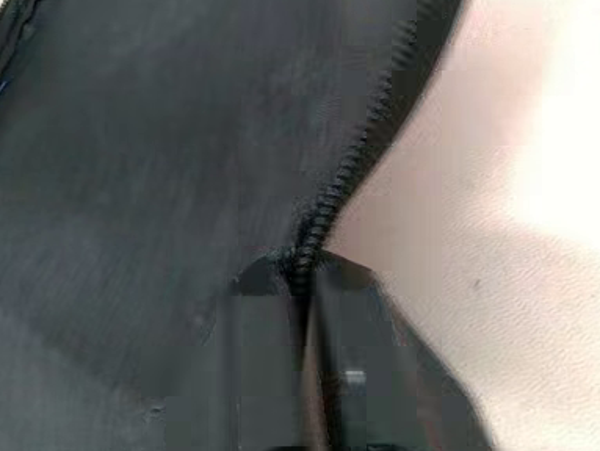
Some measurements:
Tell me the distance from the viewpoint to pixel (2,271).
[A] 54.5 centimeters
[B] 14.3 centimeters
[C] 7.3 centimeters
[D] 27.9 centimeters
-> [B]
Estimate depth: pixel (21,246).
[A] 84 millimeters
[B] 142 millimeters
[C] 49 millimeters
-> [B]
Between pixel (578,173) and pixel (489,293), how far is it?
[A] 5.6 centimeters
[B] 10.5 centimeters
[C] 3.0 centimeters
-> [C]
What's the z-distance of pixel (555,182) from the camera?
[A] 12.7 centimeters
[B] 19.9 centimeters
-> [A]
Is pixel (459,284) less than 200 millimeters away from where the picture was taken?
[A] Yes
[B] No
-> [A]
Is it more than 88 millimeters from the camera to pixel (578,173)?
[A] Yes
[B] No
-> [A]
